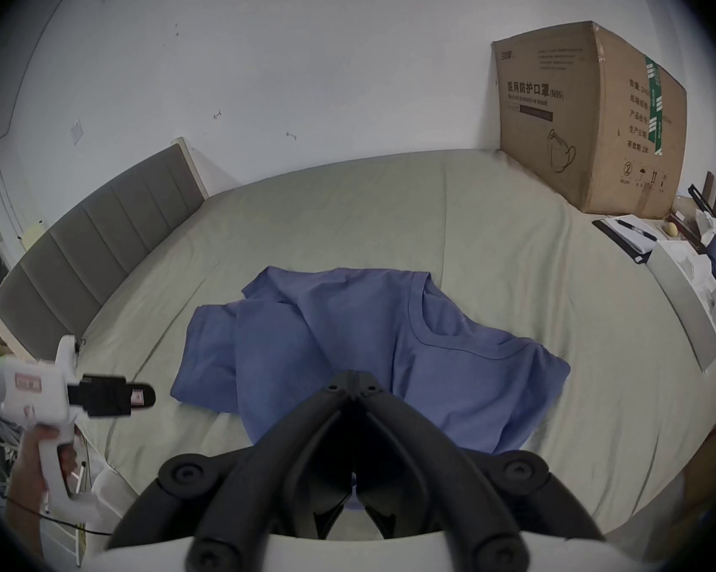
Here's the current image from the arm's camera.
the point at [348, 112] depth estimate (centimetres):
82.7
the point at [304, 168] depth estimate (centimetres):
102.1
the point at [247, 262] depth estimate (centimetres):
49.0
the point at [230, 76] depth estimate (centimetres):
68.5
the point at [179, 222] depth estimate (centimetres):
90.6
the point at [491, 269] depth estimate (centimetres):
34.7
